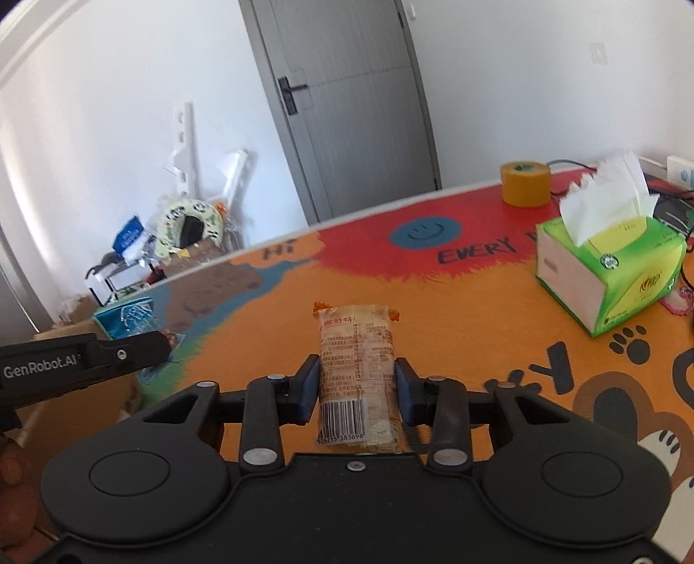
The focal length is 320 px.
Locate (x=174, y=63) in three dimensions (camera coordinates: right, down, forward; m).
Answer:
(-1.015, -1.243, 1.273)

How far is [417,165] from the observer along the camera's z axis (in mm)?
1831

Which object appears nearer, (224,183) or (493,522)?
(493,522)

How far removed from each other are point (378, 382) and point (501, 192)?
42.2 centimetres

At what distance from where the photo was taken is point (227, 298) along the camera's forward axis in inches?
15.76

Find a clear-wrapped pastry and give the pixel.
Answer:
(358, 360)

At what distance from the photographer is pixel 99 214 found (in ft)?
5.336

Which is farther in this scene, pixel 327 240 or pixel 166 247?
pixel 166 247

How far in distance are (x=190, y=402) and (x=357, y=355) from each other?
6.9 centimetres

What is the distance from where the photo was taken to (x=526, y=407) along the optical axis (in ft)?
0.257

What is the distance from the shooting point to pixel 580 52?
1.568 feet

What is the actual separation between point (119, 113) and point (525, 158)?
6.929 ft

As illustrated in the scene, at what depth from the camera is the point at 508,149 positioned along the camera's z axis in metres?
1.029

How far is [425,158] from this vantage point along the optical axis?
1.811 m

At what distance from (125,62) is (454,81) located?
182.7cm

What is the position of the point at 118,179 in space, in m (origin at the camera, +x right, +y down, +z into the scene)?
(-1.490, -0.673, 1.542)

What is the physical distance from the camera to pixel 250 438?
0.206 ft
